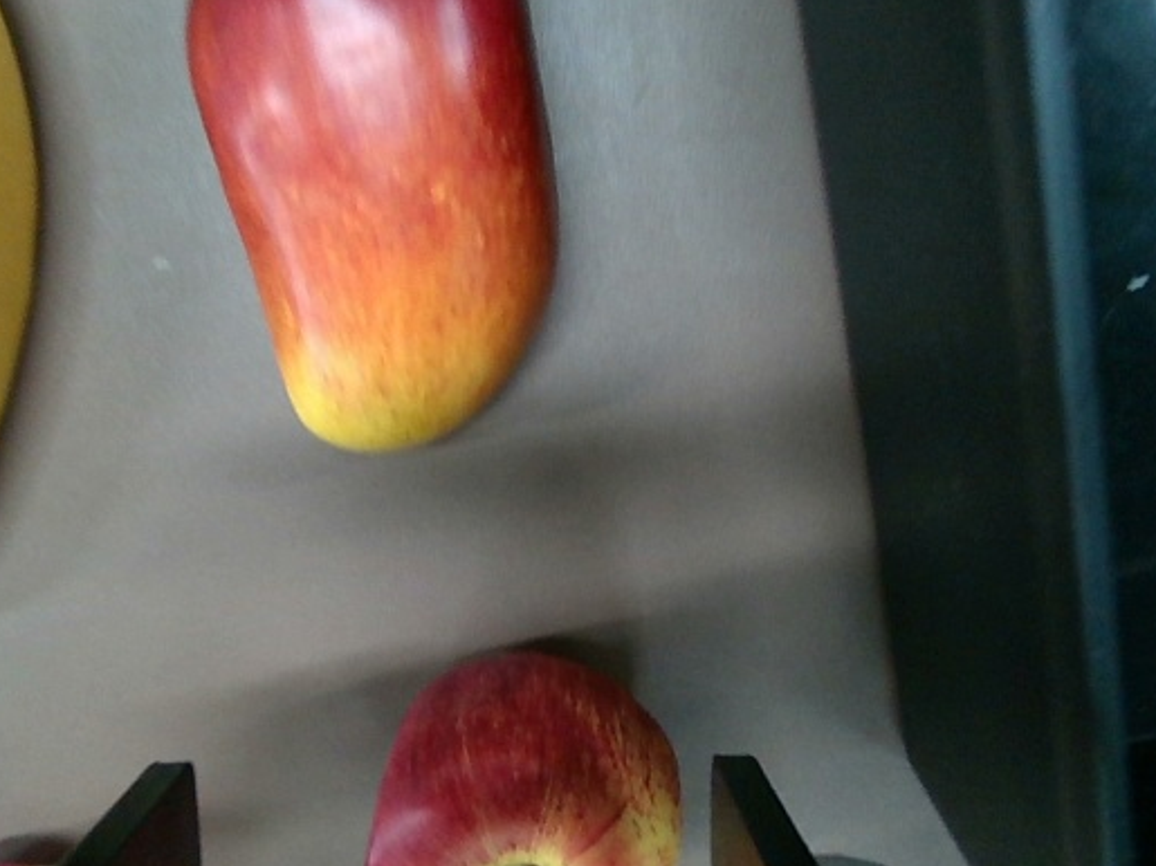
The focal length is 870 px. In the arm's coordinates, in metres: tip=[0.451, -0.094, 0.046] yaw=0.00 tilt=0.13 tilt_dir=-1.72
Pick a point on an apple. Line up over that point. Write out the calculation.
Apple: pixel (524, 844)
Going straight down, the gripper lands at: (462, 754)
Gap right in the picture ≈ 0.012 m
Gap up in the picture ≈ -0.014 m
Picture right, in the arm's axes = (cos(yaw), sin(yaw)) = (cos(0.00), sin(0.00)) = (1.000, 0.000)
Picture up, in the arm's axes = (-sin(yaw), cos(yaw)) = (0.000, 1.000)
Move = gap right · picture right + gap up · picture up = 0.012 · (1.000, 0.000) + (-0.014) · (0.000, 1.000) = (0.012, -0.014) m
Goal = tip + move = (0.451, -0.094) + (0.012, -0.014) = (0.463, -0.108) m
Distance to move = √(0.012² + (-0.014)²) = 0.018 m
Lined up to begin with (within 0.02 m)? 0.018 < 0.02, so yes
